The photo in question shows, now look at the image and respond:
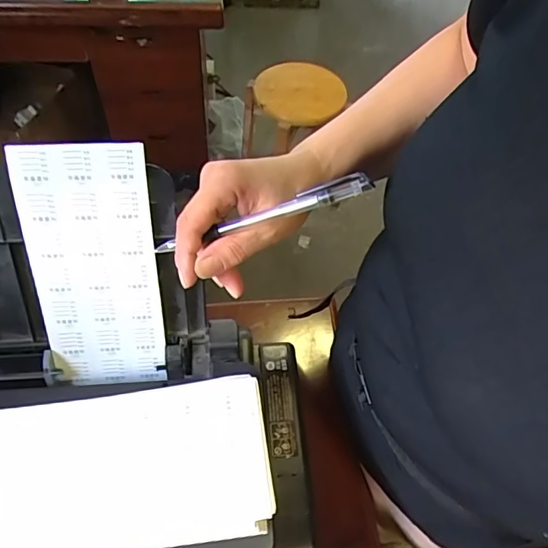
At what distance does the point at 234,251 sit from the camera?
0.334 metres

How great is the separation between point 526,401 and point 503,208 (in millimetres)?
93

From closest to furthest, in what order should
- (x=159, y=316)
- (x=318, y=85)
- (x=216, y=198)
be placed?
1. (x=216, y=198)
2. (x=159, y=316)
3. (x=318, y=85)

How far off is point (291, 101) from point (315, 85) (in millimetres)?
92

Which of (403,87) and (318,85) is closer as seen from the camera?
(403,87)

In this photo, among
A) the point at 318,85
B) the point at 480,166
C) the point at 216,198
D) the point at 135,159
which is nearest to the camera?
the point at 480,166

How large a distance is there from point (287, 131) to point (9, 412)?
1.129m

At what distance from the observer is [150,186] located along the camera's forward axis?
425 mm

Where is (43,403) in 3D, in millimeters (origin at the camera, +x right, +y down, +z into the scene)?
(-197, 111, 414)

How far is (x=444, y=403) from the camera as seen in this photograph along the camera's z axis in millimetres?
271

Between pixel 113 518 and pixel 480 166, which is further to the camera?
pixel 113 518

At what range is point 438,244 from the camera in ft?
0.887

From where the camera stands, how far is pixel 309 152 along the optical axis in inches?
14.58

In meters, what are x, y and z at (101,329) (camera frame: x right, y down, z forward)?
(-0.170, 0.054, 0.476)

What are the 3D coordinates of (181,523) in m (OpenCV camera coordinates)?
(-0.073, 0.198, 0.384)

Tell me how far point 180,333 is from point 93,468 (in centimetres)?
14.8

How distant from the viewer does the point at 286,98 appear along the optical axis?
1412 mm

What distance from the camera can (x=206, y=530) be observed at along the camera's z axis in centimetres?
38.1

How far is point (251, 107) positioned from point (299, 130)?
8.81 inches

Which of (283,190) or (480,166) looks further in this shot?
(283,190)

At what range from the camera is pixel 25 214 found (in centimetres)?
41.8

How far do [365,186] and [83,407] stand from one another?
0.304 m

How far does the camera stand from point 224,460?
15.86 inches
